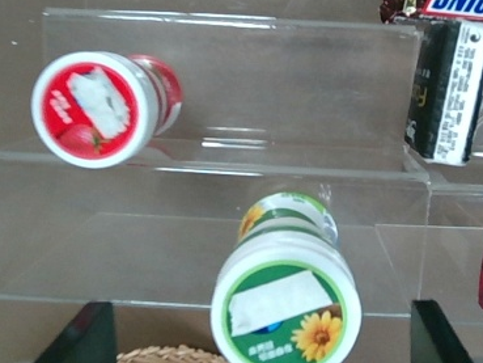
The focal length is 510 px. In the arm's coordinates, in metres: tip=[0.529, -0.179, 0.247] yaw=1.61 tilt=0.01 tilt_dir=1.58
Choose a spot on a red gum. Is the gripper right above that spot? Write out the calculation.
Red gum: pixel (94, 108)
Going straight down, the gripper lands at: (269, 272)
Gap right in the picture ≈ -0.083 m
Gap up in the picture ≈ 0.056 m
Picture right, in the arm's axes = (cos(yaw), sin(yaw)) = (cos(1.61), sin(1.61)) = (-0.039, 0.999)
Picture up, in the arm's axes = (-sin(yaw), cos(yaw)) = (-0.999, -0.039)
Move = gap right * picture right + gap up * picture up = -0.083 * (-0.039, 0.999) + 0.056 * (-0.999, -0.039) = (-0.053, -0.085) m
Target = tip + move = (0.529, -0.179) + (-0.053, -0.085) = (0.476, -0.264) m
Distance to move = sqrt((-0.053)^2 + (-0.085)^2) = 0.100 m
Lined up (within 0.02 m)? 0.100 >= 0.02, so no
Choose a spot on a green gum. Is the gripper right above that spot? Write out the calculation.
Green gum: pixel (287, 304)
Going straight down, the gripper lands at: (269, 272)
Gap right in the picture ≈ 0.007 m
Gap up in the picture ≈ -0.012 m
Picture right, in the arm's axes = (cos(yaw), sin(yaw)) = (cos(1.61), sin(1.61)) = (-0.039, 0.999)
Picture up, in the arm's axes = (-sin(yaw), cos(yaw)) = (-0.999, -0.039)
Move = gap right * picture right + gap up * picture up = 0.007 * (-0.039, 0.999) + (-0.012) * (-0.999, -0.039) = (0.012, 0.007) m
Target = tip + move = (0.529, -0.179) + (0.012, 0.007) = (0.541, -0.172) m
Distance to move = sqrt(0.012^2 + 0.007^2) = 0.014 m
Lined up (within 0.02 m)? 0.014 < 0.02, so yes
